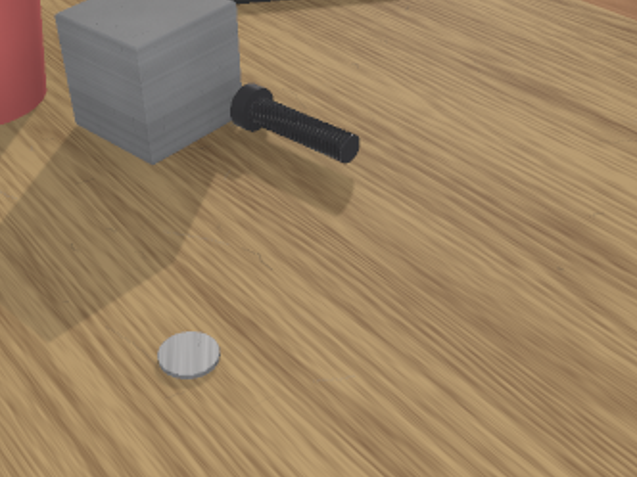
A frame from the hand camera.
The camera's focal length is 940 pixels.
Q1. Which is at a greater distance from the camera, the coin at pixel column 188, row 355 or the cube at pixel column 152, row 64?
A1. the cube

Q2. Measure how far the cube at pixel column 152, row 64 and the bolt at pixel column 290, row 125 are from each other. Use m.
A2. 0.059 meters

Q3. Where along the depth axis is point column 400, row 156, counting from the camera, in m?
A3. 0.376 meters

Q4. How much is the distance from point column 284, row 294 to point column 37, row 192, in m?
A4. 0.116 meters

Q5. How far does point column 284, row 294 lie from the point of view of this shot, in m?
A5. 0.311 meters

Q6. camera to the bolt at pixel column 290, row 125 distance pls
Use m.
A6. 0.373 meters

Q7. How far is point column 400, row 156 from the coin at pixel column 188, row 355, in m?
A7. 0.134 meters

Q8. how far away is point column 37, row 192 from the camera in this shot
Use m.
A8. 0.360 meters

